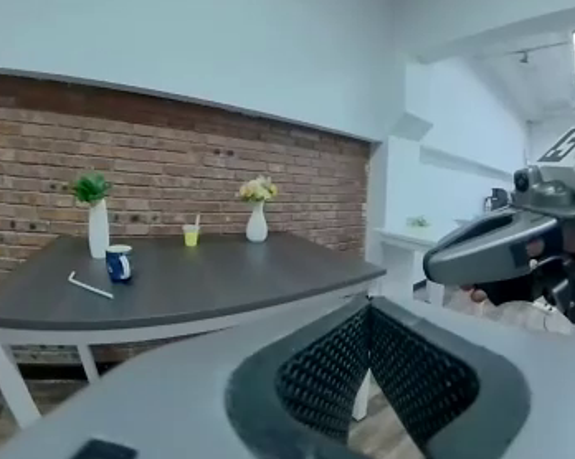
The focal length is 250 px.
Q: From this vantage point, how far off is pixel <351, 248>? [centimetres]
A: Maybe 190.3 centimetres.
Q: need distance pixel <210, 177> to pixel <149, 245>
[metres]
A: ~0.460 metres
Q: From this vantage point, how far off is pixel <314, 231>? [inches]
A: About 68.0 inches.
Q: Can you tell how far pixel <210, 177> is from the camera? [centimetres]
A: 136.6 centimetres, roughly.
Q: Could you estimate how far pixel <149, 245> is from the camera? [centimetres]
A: 114.2 centimetres, roughly.
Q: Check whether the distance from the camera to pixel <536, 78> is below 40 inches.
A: No
